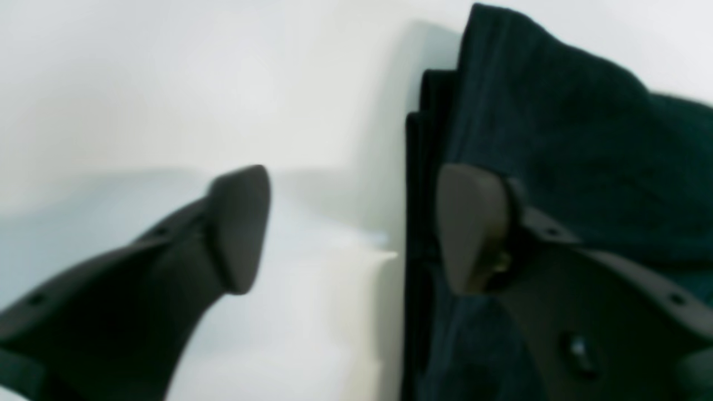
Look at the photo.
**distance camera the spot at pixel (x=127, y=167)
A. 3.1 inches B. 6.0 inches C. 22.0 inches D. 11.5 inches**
B. 6.0 inches

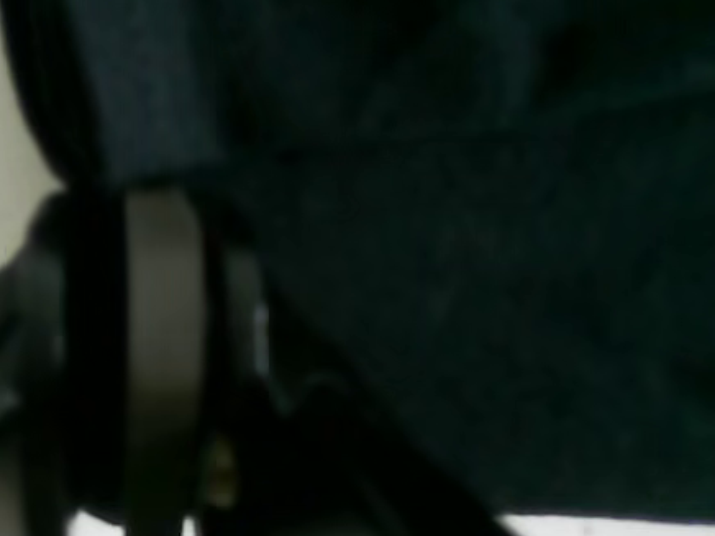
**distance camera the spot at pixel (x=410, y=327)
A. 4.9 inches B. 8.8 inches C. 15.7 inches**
A. 4.9 inches

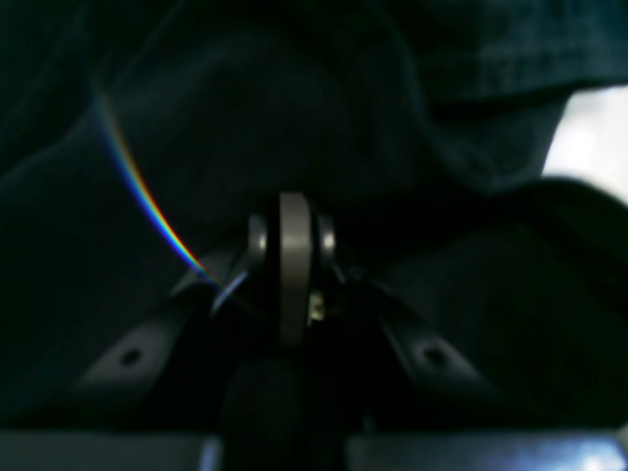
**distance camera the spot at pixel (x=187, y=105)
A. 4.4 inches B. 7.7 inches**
A. 4.4 inches

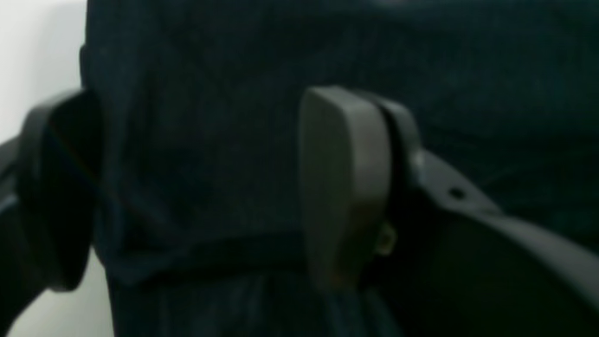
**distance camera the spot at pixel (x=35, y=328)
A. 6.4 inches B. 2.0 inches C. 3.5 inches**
A. 6.4 inches

